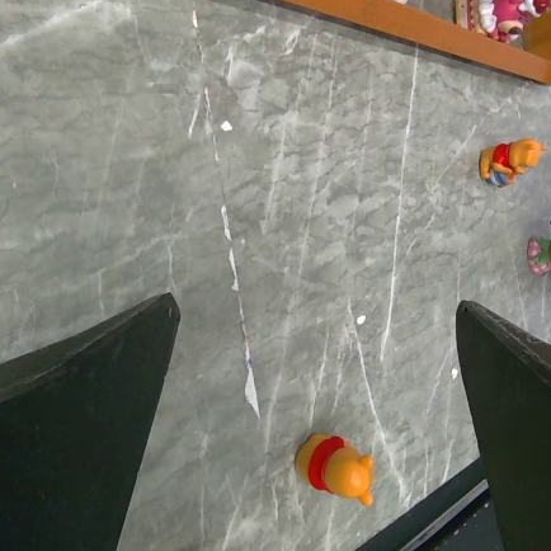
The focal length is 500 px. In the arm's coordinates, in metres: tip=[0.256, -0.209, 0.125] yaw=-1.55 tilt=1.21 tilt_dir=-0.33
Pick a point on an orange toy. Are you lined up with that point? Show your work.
Orange toy: pixel (330, 465)
Spot straight below the gripper: (158, 318)
Error right in the picture ≈ 0.084 m
Error up in the picture ≈ -0.071 m
Picture right, in the arm's axes = (cos(yaw), sin(yaw)) = (cos(-1.55), sin(-1.55)) = (0.021, -1.000)
Picture up, in the arm's axes = (-sin(yaw), cos(yaw)) = (1.000, 0.021)
Move = error right × picture right + error up × picture up = 0.084 × (0.021, -1.000) + (-0.071) × (1.000, 0.021) = (-0.069, -0.085) m
Goal = tip + move = (0.256, -0.209) + (-0.069, -0.085) = (0.187, -0.294) m
Length of the move = √((-0.069)² + (-0.085)²) = 0.109 m
Lined up (within 0.02 m)? 0.109 ≥ 0.02, so no
